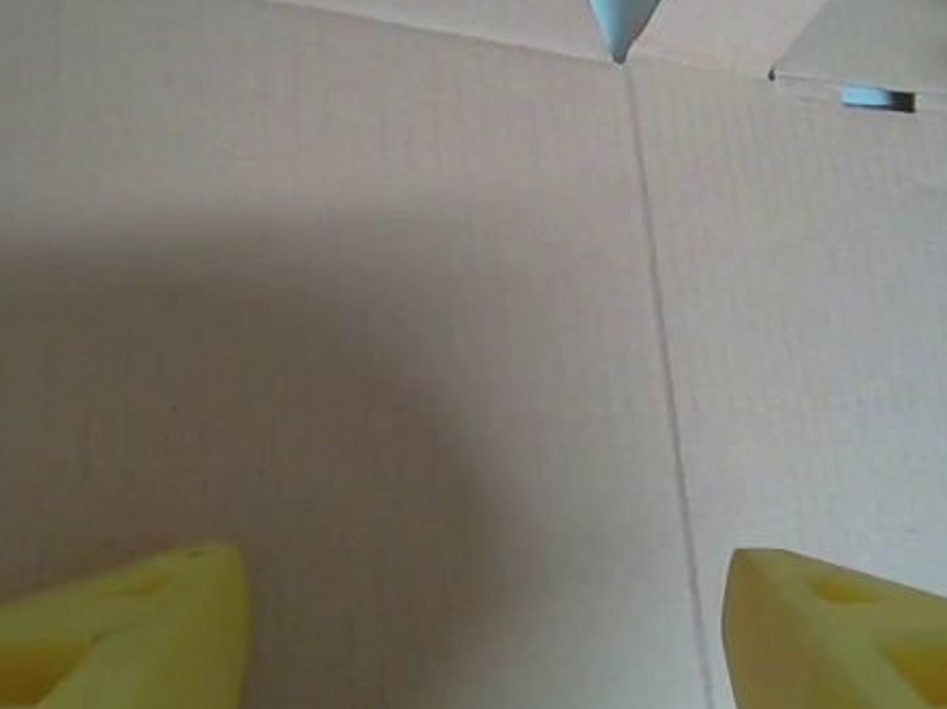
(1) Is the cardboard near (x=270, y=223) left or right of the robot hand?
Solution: Left for the cardboard near (x=270, y=223).
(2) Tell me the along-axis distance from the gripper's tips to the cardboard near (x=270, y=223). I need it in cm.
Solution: Estimated 3.5 centimetres.
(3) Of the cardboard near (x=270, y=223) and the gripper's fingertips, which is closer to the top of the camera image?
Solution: The cardboard near (x=270, y=223) is closer to the top edge than the gripper's fingertips.
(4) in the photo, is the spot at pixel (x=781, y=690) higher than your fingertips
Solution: No.
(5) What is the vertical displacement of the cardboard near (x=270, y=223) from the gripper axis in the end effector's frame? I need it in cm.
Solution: Go 2.9 centimetres up.
